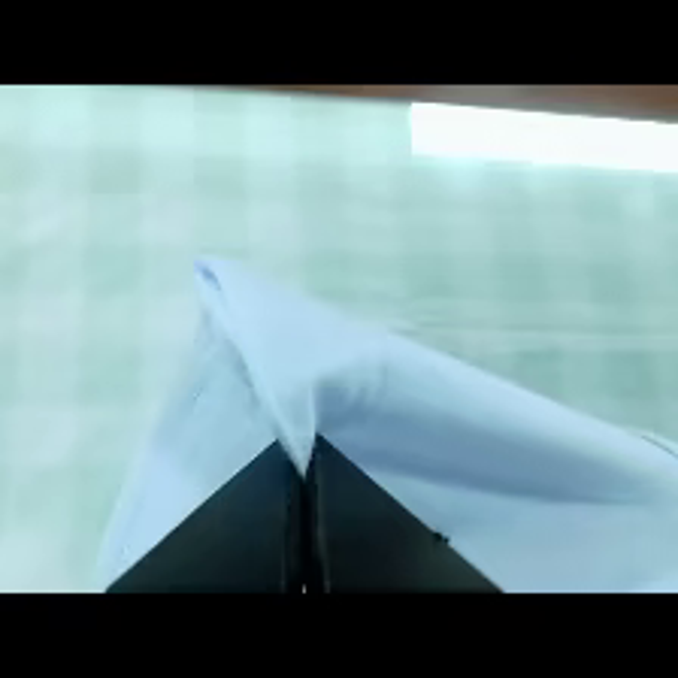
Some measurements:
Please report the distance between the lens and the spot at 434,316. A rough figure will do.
21 inches.
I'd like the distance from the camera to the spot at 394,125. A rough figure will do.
23 inches.
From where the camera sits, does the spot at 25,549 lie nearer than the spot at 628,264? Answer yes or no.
Yes.
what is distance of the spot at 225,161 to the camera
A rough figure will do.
21 inches.
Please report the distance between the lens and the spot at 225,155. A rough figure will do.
21 inches.
